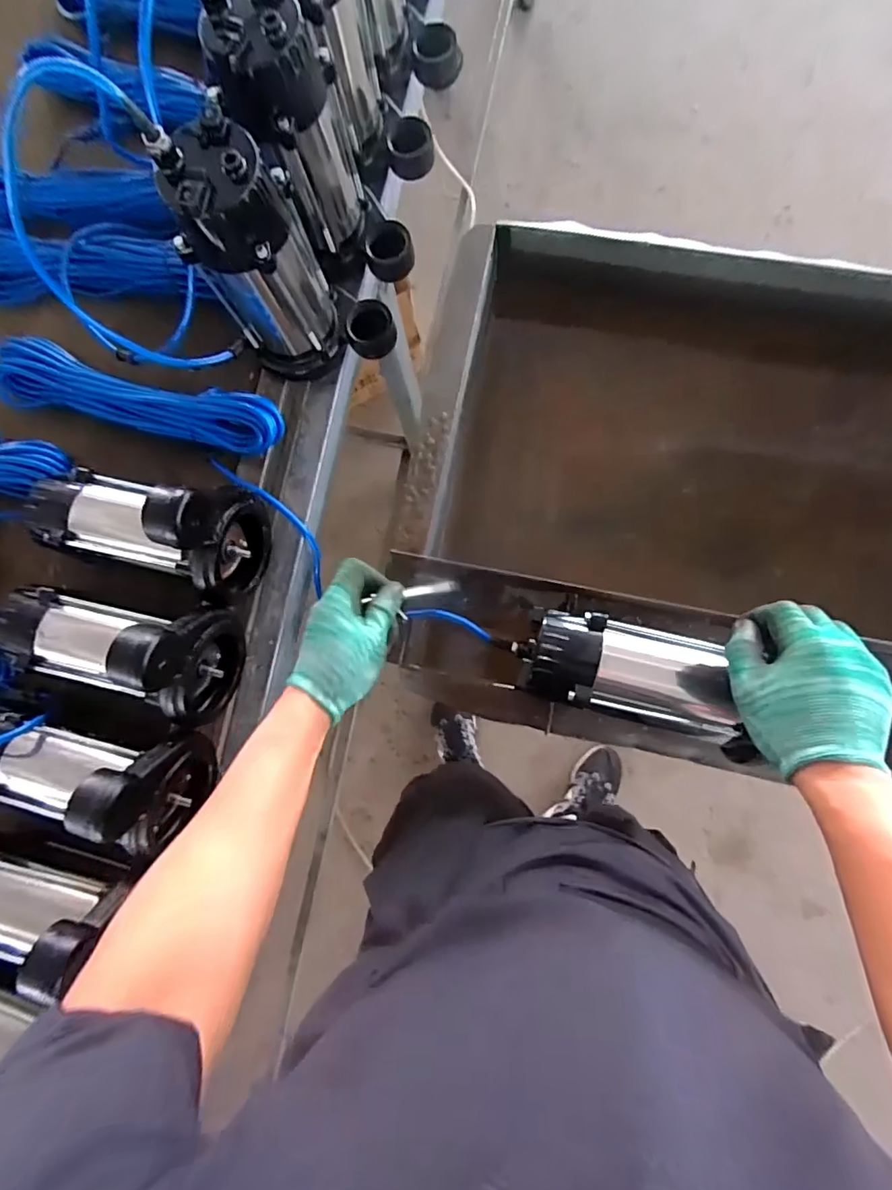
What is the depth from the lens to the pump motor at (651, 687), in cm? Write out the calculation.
Edge pixels: (511, 648), (745, 729)
Real size across the line of sight ≈ 23.7 cm
Size in pixels = √((745 − 511)² + (729 − 648)²) = 248 px
Focal length ≈ 540 px
Depth = focal length × real size / size in pixels = 540 × 23.7 / 248 = 51.6 cm
